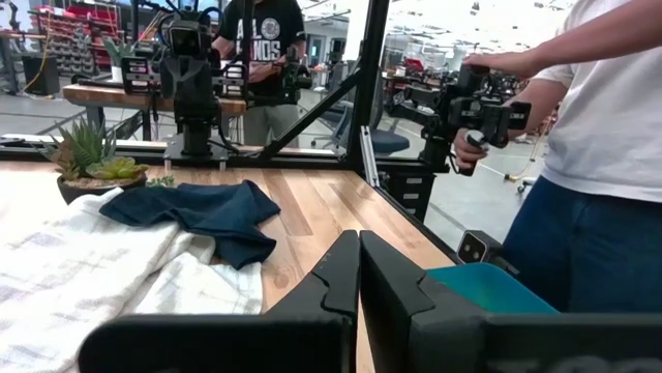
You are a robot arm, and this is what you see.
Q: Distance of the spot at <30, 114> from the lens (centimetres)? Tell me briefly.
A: In camera coordinates, the spot at <30, 114> has a depth of 384.3cm.
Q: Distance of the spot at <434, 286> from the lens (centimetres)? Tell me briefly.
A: In camera coordinates, the spot at <434, 286> has a depth of 6.9cm.
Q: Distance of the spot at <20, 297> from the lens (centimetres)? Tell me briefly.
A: In camera coordinates, the spot at <20, 297> has a depth of 28.7cm.
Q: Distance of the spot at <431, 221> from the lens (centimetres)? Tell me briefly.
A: In camera coordinates, the spot at <431, 221> has a depth of 281.4cm.
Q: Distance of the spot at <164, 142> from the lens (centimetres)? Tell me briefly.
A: In camera coordinates, the spot at <164, 142> has a depth of 80.7cm.
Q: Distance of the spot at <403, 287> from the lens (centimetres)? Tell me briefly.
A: In camera coordinates, the spot at <403, 287> has a depth of 6.8cm.
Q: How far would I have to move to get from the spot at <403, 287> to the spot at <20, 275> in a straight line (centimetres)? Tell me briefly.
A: Between the spot at <403, 287> and the spot at <20, 275>, the distance is 39.1cm.
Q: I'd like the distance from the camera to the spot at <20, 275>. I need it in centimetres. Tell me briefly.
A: Seen from the camera, the spot at <20, 275> lies at a depth of 30.7cm.
